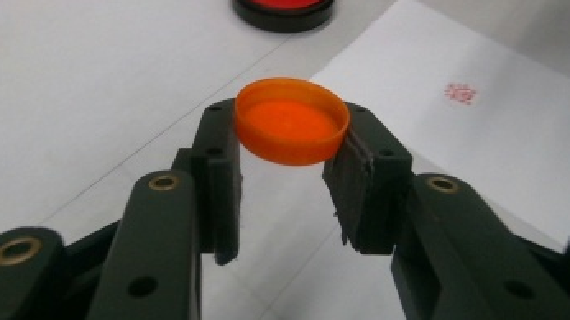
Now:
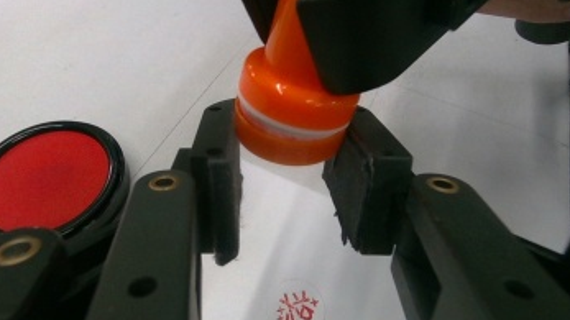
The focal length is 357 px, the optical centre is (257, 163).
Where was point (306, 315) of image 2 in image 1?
[467, 96]
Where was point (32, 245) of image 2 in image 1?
on the gripper
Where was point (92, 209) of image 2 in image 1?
[319, 4]
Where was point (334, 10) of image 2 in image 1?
moved
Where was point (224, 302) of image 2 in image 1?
[405, 79]
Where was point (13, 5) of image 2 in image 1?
out of view
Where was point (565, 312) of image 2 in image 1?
on the gripper
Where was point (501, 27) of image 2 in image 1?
out of view
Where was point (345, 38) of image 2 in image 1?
moved
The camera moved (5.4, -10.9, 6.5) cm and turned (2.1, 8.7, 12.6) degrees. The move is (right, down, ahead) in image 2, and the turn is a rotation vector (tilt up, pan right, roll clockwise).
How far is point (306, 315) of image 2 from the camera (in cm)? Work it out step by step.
Match in image 1: (467, 96)
Lens distortion: small
Corrected for the turn = (467, 96) rotated by (-2.1, -8.7, -12.6) degrees = (382, 78)
Parallax in y = 78 - 315 = -237 px
Pixels from centre = 78 - 163 = -85 px
Depth = (focal length * move down - pixels from centre * move ahead) / parallax = (357 * (-10.9) - (-85) * 6.5) / (-237) = (-3891.3 - (-552.5)) / (-237) = -3338.8 / (-237) = 14.1 cm
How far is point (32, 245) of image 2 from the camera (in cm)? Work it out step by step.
Match in image 1: it moves with the camera, so can't triangulate
Depth ≈ 5.6 cm
